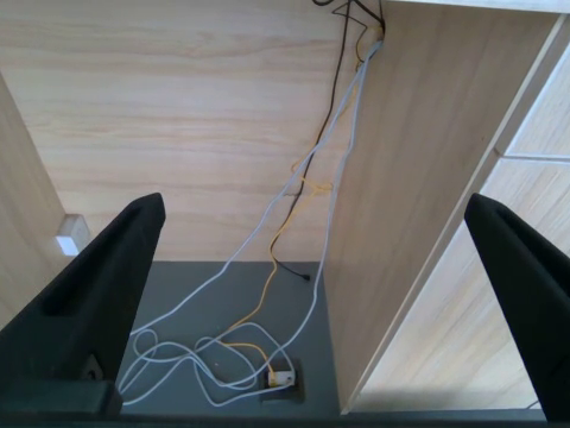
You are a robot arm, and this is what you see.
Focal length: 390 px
Distance of the spot at pixel (363, 253) from the lens?
I'd estimate 836 millimetres.
In this image, is the spot at pixel (428, 206) over 200 millimetres away from the camera? (yes/no)
Yes.
The spot at pixel (160, 391) closer than 2600 millimetres to the lens? (yes/no)
Yes.
Estimate depth: the spot at pixel (158, 325).
Close to 1130 millimetres.
